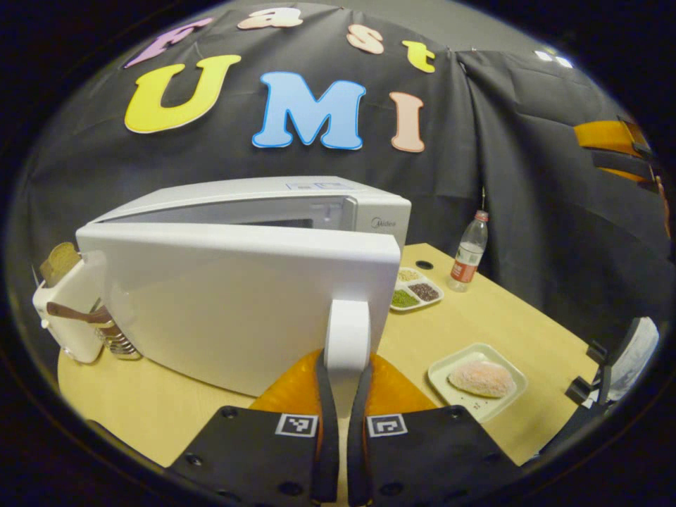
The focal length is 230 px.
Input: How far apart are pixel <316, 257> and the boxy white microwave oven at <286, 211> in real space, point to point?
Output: 132 millimeters
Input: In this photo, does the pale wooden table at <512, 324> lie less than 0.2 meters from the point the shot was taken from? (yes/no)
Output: no
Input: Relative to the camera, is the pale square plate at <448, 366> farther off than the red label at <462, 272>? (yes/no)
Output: no
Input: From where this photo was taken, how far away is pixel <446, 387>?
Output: 263 millimeters
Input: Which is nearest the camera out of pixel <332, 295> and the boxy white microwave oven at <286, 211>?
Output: pixel <332, 295>
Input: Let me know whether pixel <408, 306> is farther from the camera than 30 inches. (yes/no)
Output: no
